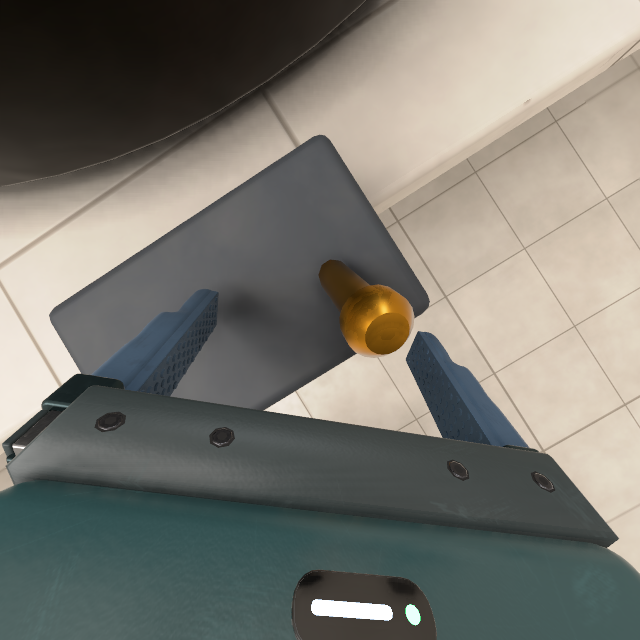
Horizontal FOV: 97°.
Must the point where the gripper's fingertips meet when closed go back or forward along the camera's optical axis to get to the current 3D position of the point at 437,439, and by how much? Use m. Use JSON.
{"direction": "back", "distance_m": 0.085}

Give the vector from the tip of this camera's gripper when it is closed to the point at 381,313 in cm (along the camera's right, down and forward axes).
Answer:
(2.1, -0.6, -6.1)

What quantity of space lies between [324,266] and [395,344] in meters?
0.071

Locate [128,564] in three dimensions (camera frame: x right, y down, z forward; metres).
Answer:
(-0.024, 0.031, 0.036)

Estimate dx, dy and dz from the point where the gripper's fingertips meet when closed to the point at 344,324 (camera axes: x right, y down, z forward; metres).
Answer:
(0.009, -0.003, -0.054)

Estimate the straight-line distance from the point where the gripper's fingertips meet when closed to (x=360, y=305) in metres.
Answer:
0.061

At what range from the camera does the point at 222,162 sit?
0.826 feet

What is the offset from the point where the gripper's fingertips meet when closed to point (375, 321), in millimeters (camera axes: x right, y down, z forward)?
(19, -4, -61)

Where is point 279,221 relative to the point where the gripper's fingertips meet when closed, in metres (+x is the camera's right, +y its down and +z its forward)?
(-0.022, -0.059, 0.006)

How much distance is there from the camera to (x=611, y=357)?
0.919 m

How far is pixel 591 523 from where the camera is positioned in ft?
0.187

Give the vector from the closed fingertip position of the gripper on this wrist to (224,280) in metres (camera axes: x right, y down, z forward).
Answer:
(-0.053, -0.027, 0.008)

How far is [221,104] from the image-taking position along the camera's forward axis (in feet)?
0.714

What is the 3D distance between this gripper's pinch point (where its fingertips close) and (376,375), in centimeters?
85.0

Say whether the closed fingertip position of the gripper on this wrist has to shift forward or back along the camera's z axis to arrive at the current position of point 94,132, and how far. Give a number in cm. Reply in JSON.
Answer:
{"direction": "forward", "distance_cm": 4.0}

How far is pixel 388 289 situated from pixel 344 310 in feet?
0.056

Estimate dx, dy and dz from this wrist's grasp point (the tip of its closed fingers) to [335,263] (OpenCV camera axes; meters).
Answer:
(0.009, -0.034, -0.004)

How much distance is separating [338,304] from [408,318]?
0.034 metres

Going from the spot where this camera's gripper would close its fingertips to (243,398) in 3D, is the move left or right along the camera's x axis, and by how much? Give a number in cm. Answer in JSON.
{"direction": "left", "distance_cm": 4.3}

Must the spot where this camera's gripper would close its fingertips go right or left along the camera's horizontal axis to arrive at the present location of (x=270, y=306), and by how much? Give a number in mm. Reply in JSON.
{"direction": "left", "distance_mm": 27}
